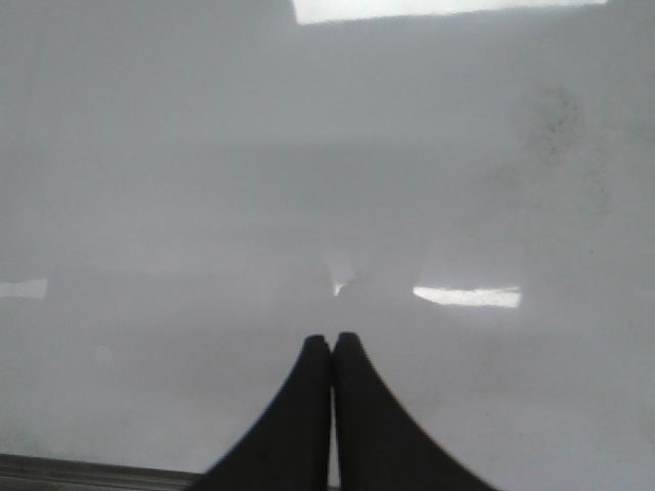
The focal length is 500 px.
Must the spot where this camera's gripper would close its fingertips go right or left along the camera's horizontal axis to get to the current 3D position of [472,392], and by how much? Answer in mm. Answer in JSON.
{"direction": "right", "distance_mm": 58}

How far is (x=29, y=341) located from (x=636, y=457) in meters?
0.27

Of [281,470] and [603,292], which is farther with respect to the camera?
[603,292]

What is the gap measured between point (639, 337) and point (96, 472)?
0.764ft

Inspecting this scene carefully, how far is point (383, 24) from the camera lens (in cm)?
21.5

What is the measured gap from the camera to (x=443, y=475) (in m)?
0.06

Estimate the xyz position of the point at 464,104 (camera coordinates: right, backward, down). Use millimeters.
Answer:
(55, -210, -54)

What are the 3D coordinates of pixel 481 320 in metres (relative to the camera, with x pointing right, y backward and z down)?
(0.062, -0.209, 0.036)

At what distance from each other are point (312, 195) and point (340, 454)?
15.5cm

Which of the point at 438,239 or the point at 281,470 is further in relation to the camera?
the point at 438,239

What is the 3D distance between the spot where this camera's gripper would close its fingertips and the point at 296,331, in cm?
10.6

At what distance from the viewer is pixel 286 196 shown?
8.71 inches

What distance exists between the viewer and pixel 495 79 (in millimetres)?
208

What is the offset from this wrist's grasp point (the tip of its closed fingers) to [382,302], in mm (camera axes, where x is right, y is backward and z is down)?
(21, -98, -3)

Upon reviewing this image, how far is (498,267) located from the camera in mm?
205

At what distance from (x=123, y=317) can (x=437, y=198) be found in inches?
5.99

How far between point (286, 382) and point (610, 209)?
0.16 metres

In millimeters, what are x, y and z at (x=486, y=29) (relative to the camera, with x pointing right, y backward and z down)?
(64, -208, -85)

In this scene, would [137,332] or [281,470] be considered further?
[137,332]

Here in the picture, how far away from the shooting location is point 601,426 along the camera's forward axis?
196 mm

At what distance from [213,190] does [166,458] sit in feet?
0.39

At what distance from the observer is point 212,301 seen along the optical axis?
0.23 m

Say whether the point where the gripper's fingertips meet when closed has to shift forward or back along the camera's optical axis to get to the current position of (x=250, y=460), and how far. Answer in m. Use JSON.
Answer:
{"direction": "back", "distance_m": 0.049}

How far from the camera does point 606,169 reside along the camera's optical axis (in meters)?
0.20

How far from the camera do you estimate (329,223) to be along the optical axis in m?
0.22
